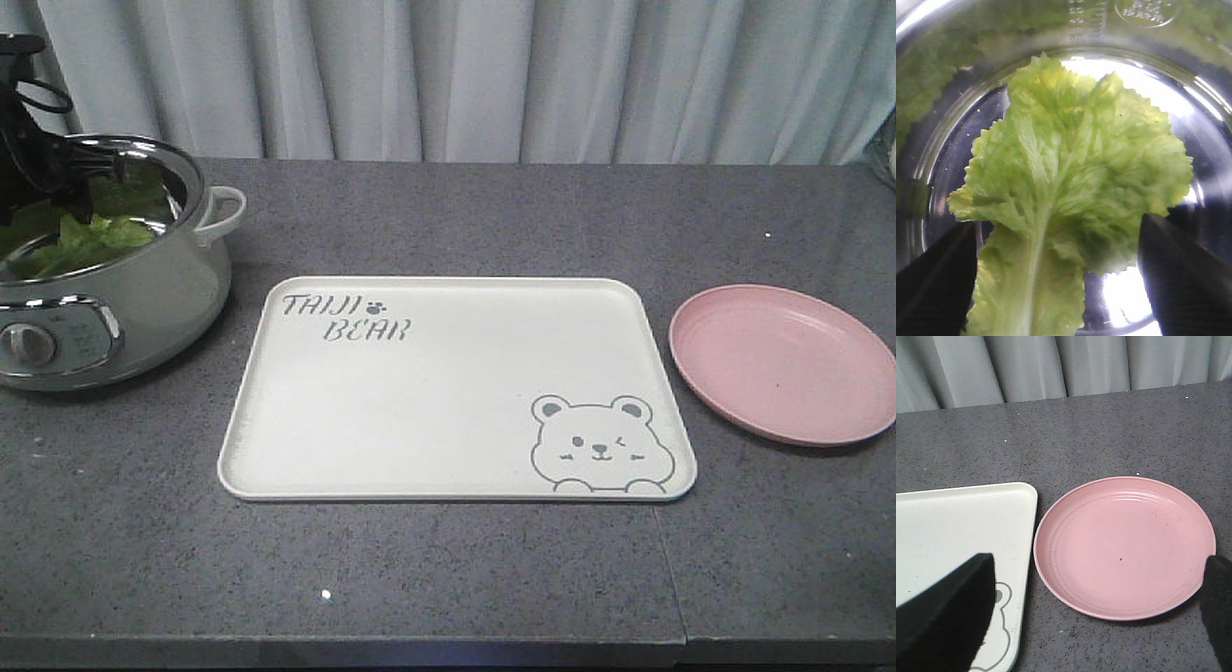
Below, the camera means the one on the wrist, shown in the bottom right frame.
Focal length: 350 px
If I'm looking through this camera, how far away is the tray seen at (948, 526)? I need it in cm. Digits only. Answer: 45.3
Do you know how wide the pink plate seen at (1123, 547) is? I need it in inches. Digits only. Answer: 7.7
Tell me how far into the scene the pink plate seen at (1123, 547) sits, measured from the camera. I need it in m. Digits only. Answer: 0.405
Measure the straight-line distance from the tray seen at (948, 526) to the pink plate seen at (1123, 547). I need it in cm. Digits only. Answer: 23.0
